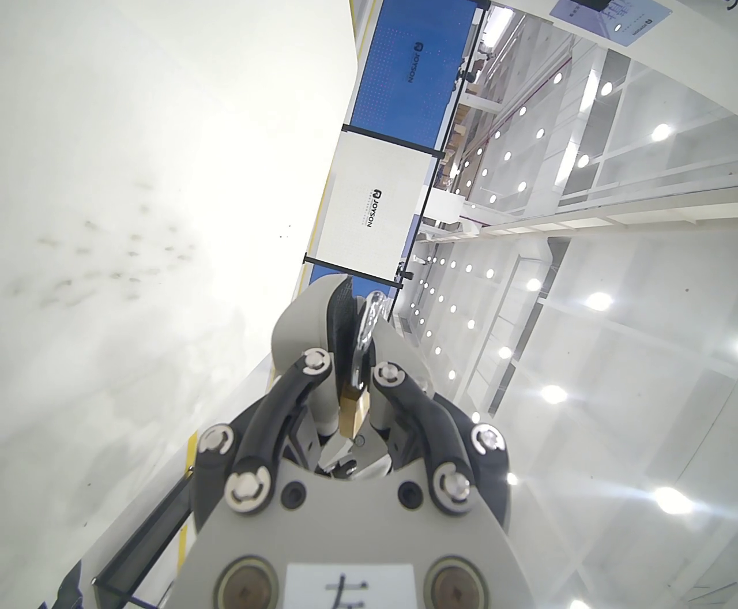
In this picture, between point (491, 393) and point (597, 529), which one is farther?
point (491, 393)

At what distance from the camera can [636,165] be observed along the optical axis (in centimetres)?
542.4

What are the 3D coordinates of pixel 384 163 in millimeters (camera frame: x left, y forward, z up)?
(-269, 2858, 1474)

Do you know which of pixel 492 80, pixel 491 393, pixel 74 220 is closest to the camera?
pixel 74 220

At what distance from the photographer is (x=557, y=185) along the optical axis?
748.2 cm

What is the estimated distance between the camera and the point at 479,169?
36.709ft

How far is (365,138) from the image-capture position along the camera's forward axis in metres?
2.831

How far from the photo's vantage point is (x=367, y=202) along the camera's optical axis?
298.6 centimetres

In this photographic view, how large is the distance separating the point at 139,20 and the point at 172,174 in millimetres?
79

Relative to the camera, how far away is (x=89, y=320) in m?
0.147

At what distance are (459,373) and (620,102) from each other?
8.840 m

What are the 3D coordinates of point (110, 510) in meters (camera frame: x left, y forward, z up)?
(0.219, 0.221, -0.182)

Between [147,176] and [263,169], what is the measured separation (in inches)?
6.08

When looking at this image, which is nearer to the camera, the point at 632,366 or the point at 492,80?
the point at 632,366

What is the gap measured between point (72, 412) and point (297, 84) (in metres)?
0.354

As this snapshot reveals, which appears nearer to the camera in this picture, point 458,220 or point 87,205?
point 87,205

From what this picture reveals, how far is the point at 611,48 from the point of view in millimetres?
2011

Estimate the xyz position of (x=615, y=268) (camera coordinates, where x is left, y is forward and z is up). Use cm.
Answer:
(-595.0, 605.3, 82.2)

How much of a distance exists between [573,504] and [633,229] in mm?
6531

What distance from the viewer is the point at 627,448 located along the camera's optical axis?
206.51 inches

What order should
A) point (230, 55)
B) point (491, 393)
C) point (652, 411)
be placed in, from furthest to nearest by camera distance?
1. point (491, 393)
2. point (652, 411)
3. point (230, 55)

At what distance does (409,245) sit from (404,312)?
29.682 ft

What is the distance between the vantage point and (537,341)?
8213 mm
